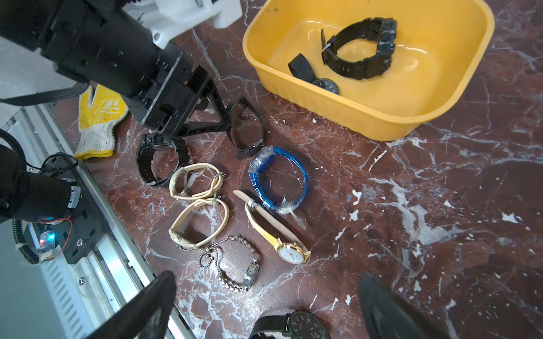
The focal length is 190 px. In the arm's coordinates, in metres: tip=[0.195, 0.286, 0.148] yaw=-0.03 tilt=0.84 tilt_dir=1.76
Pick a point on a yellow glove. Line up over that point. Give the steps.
Yellow glove: at (102, 107)
Spot straight below the gripper: (294, 260)
Offset right in the image ≈ -0.355 m
Offset up in the image ≈ 0.246 m
Image right, in the arm's axes = (cos(yaw), sin(yaw)) = (cos(-0.03), sin(-0.03)) = (1.000, -0.030)
Image up, in the arm's axes = (-sin(yaw), cos(yaw)) = (0.030, 1.000)
Move = offset right × image right + offset up × image up = -0.355 × (1.000, -0.030) + 0.246 × (0.030, 1.000) = (-0.348, 0.257) m
New position = tip + move = (0.195, 0.286) + (-0.348, 0.257) = (-0.153, 0.543) m
Distance to move = √((-0.348)² + 0.257²) = 0.433 m
Lined up already (within 0.02 m)? 0.433 ≥ 0.02, so no
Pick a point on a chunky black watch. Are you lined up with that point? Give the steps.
Chunky black watch: at (383, 26)
Spot straight below the gripper: (294, 260)
Offset right in the image ≈ 0.120 m
Offset up in the image ≈ 0.240 m
Image right, in the arm's axes = (cos(yaw), sin(yaw)) = (cos(-0.03), sin(-0.03)) = (1.000, -0.030)
Image up, in the arm's axes = (-sin(yaw), cos(yaw)) = (0.030, 1.000)
Move = offset right × image right + offset up × image up = 0.120 × (1.000, -0.030) + 0.240 × (0.030, 1.000) = (0.127, 0.236) m
New position = tip + move = (0.195, 0.286) + (0.127, 0.236) = (0.322, 0.522) m
Distance to move = √(0.127² + 0.236²) = 0.268 m
Lined up (within 0.02 m)? 0.268 ≥ 0.02, so no
